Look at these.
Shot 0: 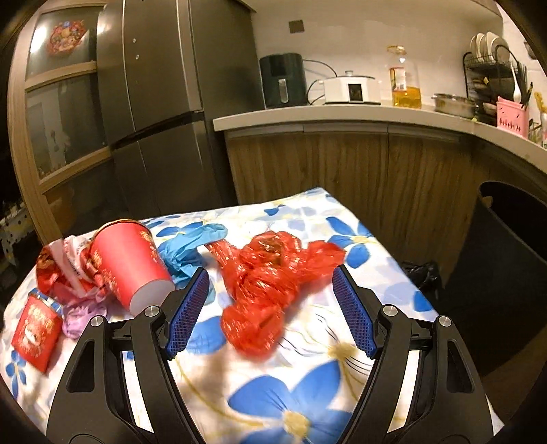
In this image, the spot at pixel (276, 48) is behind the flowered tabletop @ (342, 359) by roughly 32.4 in.
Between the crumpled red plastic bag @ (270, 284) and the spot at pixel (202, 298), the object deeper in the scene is the crumpled red plastic bag @ (270, 284).
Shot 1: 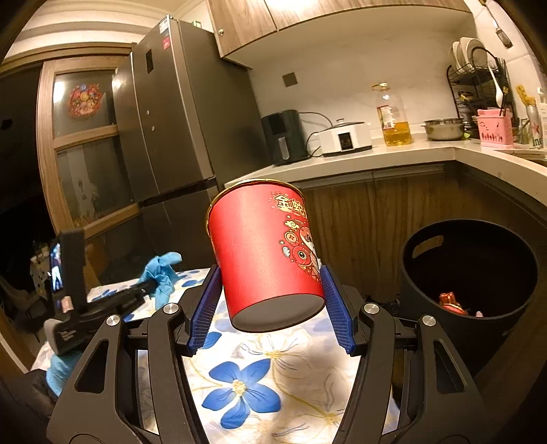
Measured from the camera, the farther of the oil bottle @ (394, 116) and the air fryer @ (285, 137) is the air fryer.
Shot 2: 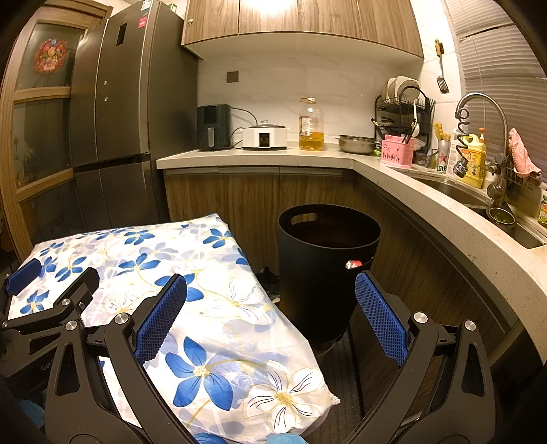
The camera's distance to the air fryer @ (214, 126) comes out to 45.7 in.
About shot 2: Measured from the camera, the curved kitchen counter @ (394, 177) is 18.9 in away.
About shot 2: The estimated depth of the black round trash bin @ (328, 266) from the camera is 13.5 in.
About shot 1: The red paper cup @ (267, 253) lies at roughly 4.1 in from the camera.
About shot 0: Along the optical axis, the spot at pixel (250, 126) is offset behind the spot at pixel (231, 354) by 22.7 in.
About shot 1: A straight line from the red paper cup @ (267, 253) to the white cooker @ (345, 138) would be 36.3 in long.
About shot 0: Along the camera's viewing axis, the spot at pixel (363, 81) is 26.5 in out.
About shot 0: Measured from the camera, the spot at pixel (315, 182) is 29.3 in away.
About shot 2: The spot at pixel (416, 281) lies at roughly 14.9 in from the camera.
